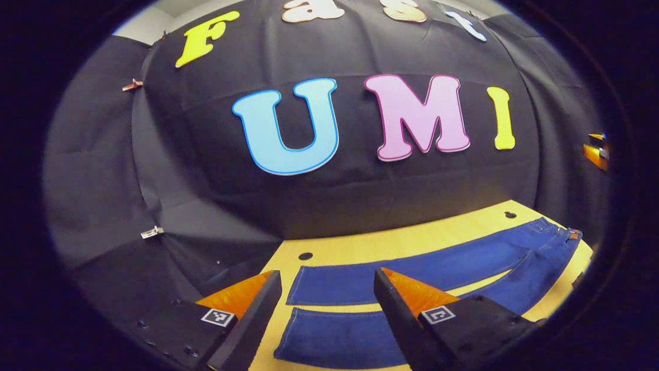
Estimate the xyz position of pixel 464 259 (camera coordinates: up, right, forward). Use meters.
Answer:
(-0.238, 0.385, 0.404)

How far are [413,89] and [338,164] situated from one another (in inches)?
13.47

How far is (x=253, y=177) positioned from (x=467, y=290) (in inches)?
27.55

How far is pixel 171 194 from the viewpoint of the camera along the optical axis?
0.504 meters

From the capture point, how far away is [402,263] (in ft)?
1.575

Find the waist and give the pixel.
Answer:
(564, 237)

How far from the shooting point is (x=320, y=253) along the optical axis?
62.5 cm

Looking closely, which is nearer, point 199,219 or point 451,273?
point 451,273

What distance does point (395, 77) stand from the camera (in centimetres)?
44.5

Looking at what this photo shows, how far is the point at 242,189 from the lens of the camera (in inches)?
22.83

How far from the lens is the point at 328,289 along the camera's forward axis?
16.89 inches

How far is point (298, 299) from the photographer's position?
1.323 feet

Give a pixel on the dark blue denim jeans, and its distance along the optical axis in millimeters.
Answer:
[421, 276], 400 millimeters

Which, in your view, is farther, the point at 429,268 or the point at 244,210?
the point at 244,210

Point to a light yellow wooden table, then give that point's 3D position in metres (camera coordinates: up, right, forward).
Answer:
(398, 242), at (-0.224, 0.240, 0.607)

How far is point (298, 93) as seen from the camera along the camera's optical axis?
470 mm

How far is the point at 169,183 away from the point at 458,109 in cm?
101.9

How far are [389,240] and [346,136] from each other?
16.83 inches

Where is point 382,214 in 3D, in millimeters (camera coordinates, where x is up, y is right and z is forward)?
(-109, 177, 615)
